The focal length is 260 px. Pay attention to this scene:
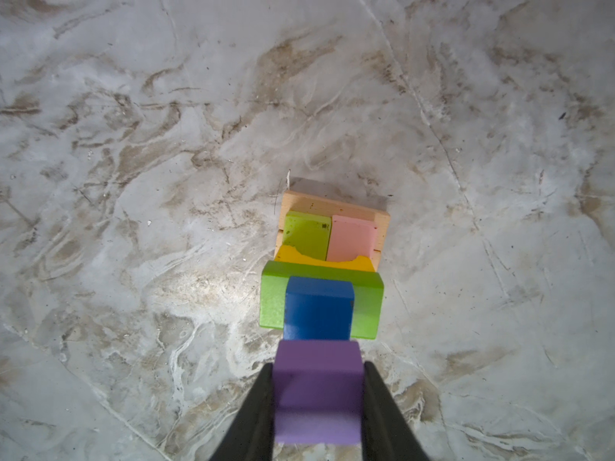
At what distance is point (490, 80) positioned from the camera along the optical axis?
16.1 cm

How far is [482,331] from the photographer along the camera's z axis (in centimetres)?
20.5

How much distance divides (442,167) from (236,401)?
0.25 metres

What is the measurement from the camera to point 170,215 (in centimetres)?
20.0

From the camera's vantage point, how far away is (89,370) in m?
0.24

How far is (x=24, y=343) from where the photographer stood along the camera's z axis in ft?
0.79

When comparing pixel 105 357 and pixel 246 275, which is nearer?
pixel 246 275

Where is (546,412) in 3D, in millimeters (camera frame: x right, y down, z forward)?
(212, 150, 221)

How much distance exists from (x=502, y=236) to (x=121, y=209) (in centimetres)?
28.6

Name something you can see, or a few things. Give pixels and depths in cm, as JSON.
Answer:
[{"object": "purple cube", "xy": [316, 403], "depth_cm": 8.4}, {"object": "yellow arch", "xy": [294, 256], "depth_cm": 15.1}, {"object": "dark green bar", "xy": [273, 299], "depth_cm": 12.8}, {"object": "pink bar", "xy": [352, 237], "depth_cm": 16.3}, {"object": "lime bar", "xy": [306, 235], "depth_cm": 16.5}]

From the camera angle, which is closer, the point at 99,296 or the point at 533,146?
the point at 533,146

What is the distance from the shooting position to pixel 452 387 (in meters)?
0.22

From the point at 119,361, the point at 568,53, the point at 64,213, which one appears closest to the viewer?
the point at 568,53

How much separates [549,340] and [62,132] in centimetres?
40.0

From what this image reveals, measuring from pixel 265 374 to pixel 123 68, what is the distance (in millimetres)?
203

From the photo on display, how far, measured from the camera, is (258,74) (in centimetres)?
17.1

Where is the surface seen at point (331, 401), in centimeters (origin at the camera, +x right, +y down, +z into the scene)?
(0.8, 5.2, 8.4)

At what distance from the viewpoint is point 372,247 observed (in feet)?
0.54
